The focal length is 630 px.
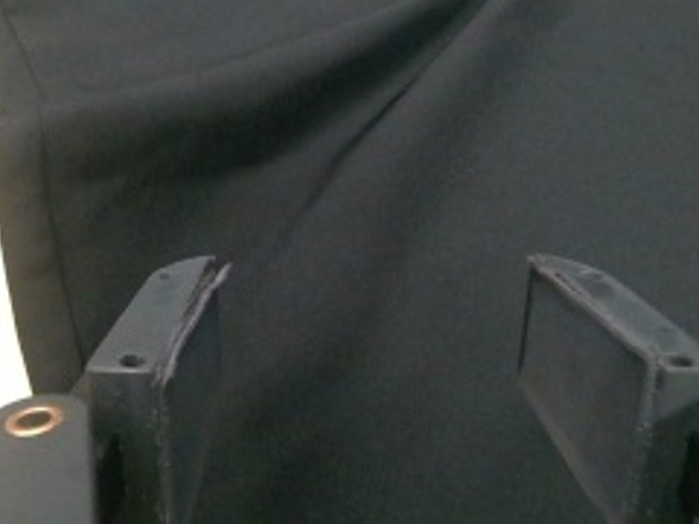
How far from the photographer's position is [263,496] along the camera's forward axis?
128 millimetres

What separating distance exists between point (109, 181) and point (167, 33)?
7.1cm

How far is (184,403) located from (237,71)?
0.12 m

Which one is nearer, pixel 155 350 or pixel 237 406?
pixel 155 350

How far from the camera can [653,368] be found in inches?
2.85

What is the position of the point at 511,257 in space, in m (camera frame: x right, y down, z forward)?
(0.041, -0.001, 0.166)

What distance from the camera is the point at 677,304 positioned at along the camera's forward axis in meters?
0.16

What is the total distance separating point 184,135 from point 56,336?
0.197ft

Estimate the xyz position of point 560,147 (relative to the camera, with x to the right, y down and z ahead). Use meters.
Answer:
(0.060, -0.033, 0.186)

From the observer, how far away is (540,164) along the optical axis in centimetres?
18.2

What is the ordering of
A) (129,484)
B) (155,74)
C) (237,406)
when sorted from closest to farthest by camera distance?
1. (129,484)
2. (237,406)
3. (155,74)

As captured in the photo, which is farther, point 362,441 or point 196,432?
point 362,441

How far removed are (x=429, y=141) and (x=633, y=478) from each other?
12.4 cm

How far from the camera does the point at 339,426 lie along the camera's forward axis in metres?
0.14

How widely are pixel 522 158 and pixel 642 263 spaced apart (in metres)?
0.04

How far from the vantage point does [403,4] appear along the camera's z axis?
204 mm

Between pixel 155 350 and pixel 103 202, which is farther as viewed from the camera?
pixel 103 202

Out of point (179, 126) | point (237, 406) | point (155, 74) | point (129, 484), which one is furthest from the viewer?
point (155, 74)

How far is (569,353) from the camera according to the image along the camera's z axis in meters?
0.09

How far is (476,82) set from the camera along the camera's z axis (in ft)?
0.64

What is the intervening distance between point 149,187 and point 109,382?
99mm

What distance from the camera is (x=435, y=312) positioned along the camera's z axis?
0.16m

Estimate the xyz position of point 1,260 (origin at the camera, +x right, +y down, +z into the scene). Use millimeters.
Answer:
(-86, 0, 150)
